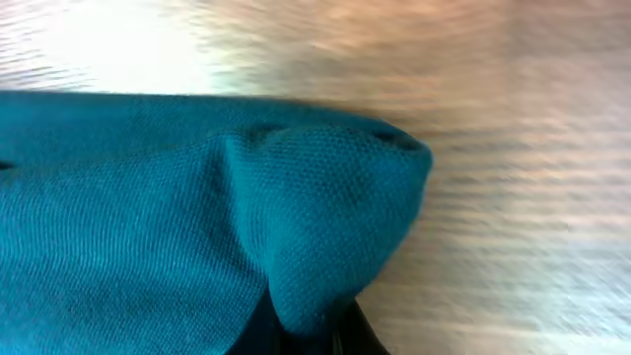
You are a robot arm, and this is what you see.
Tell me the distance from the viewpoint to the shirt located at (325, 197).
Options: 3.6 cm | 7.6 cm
7.6 cm
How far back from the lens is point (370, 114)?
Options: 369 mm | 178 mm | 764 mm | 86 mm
86 mm
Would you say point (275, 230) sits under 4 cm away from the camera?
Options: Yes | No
No
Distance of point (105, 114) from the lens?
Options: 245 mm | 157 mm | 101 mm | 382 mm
101 mm
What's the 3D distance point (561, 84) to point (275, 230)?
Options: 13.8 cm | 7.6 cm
7.6 cm
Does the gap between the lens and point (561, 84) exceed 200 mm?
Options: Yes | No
No
